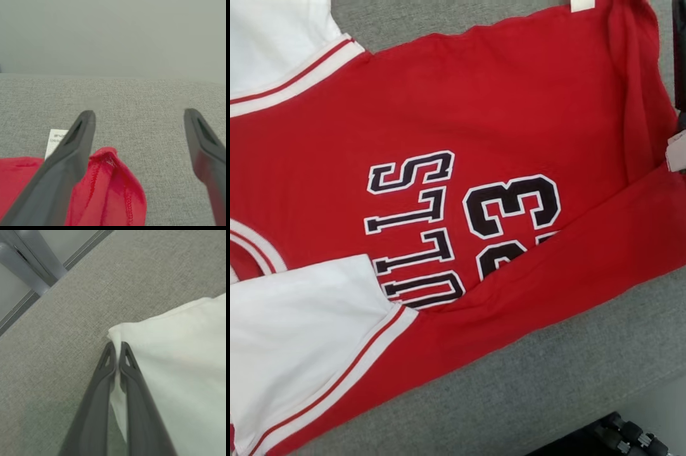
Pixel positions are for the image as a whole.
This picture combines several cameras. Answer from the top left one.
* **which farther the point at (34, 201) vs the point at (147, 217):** point at (147, 217)
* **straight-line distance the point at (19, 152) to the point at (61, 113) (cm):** 6.1
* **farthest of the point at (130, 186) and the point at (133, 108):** point at (133, 108)
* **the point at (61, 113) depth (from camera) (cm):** 24.3
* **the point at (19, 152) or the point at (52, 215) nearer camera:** point at (52, 215)
